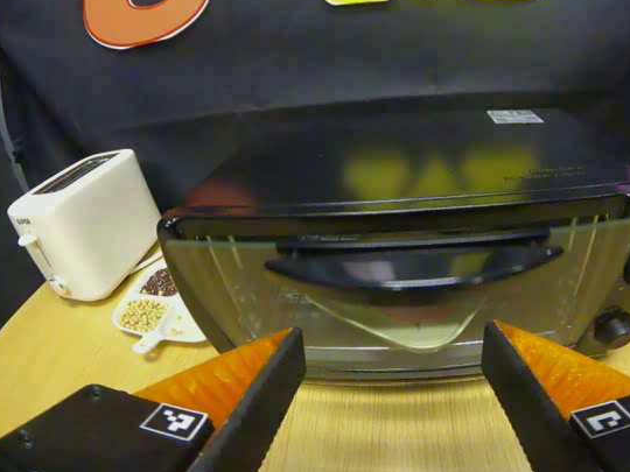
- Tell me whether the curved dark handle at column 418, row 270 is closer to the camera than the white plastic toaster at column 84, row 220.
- yes
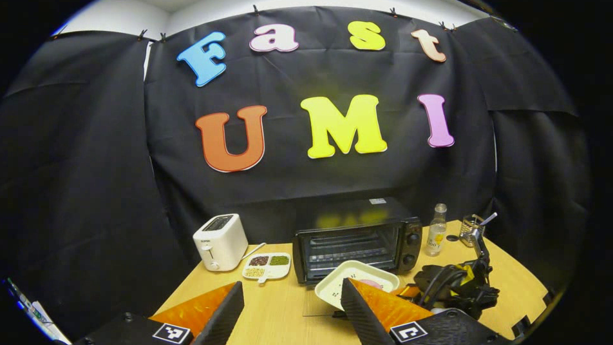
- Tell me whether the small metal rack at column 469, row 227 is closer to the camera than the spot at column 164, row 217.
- yes
